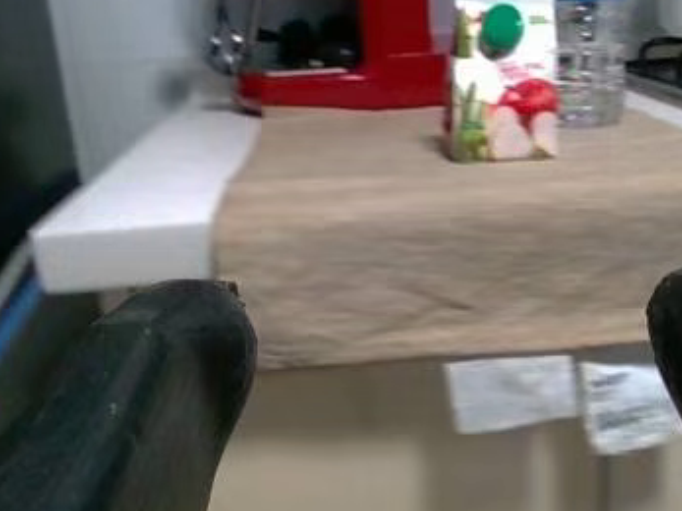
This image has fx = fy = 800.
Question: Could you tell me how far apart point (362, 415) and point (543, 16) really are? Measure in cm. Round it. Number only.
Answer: 28

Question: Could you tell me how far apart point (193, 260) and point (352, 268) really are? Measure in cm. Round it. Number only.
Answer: 9

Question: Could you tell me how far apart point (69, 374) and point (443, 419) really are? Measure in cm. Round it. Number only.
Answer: 44

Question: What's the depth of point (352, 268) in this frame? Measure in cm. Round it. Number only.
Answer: 43

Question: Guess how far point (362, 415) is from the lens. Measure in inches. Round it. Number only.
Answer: 19

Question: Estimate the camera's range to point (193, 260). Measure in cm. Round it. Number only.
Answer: 44

